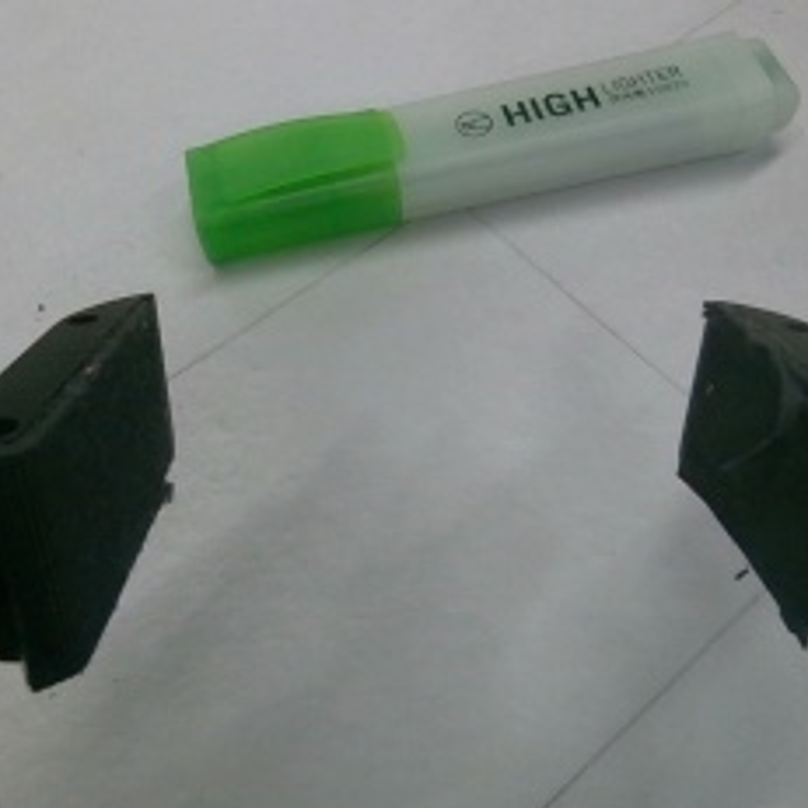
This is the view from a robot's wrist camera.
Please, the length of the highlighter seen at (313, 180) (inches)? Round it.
5 in.
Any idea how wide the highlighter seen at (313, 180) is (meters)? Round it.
0.02 m.
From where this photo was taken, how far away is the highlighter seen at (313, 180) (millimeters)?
141 mm.
